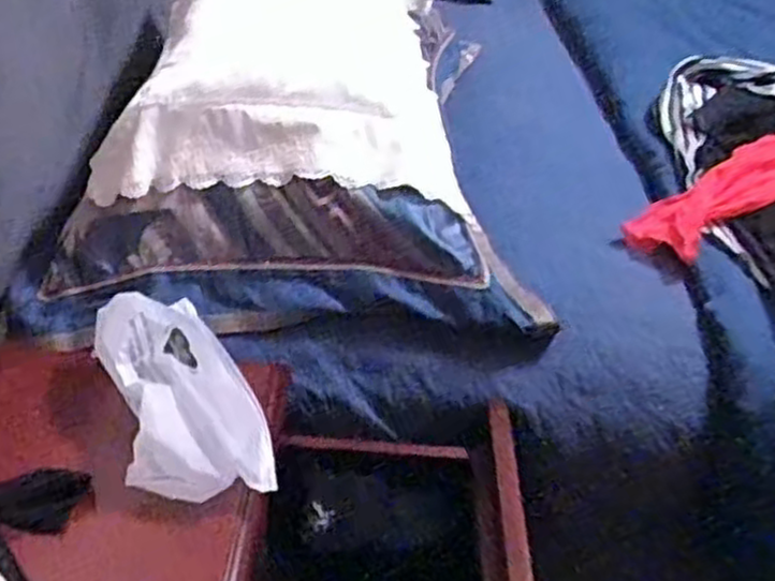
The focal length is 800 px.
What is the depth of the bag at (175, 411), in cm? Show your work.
Edge pixels: (141, 293), (189, 503)
True size ≈ 17.7 cm
Size in pixels = sqrt((189 - 141)^2 + (503 - 293)^2) = 215 px
Depth = focal length * true size / size in pixels = 800 * 17.7 / 215 = 65.9 cm
